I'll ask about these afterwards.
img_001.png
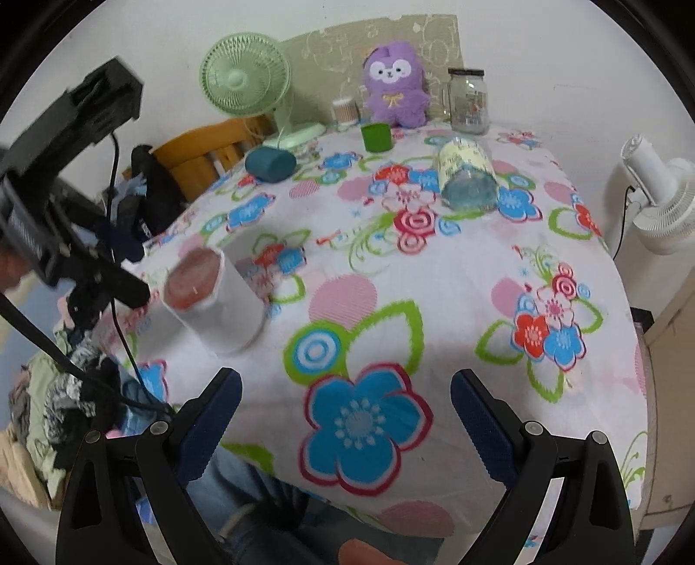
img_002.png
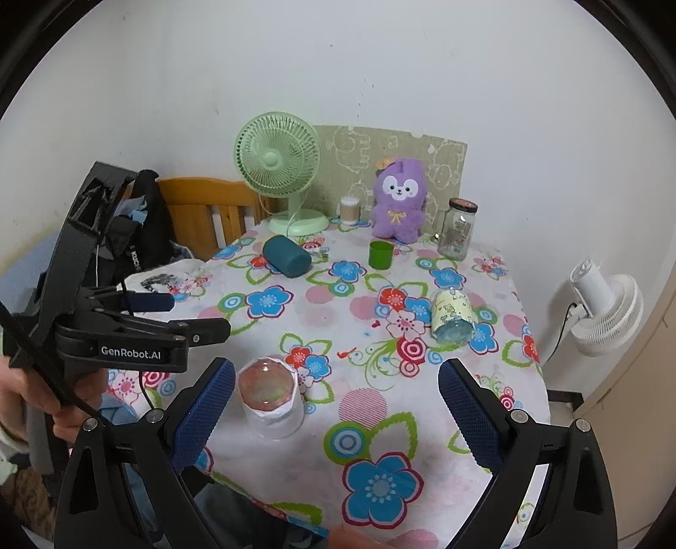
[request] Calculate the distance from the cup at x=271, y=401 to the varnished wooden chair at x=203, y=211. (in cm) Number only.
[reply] 91
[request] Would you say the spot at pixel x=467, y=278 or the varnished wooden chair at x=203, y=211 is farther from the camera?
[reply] varnished wooden chair at x=203, y=211
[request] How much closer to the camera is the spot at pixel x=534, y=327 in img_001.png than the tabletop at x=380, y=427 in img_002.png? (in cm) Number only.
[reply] 10
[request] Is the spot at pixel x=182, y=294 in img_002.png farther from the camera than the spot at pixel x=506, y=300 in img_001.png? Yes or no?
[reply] Yes
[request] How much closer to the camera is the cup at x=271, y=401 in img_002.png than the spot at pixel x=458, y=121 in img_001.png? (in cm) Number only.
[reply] 19
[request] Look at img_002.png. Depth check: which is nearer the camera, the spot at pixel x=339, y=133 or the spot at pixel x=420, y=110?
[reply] spot at pixel x=420, y=110
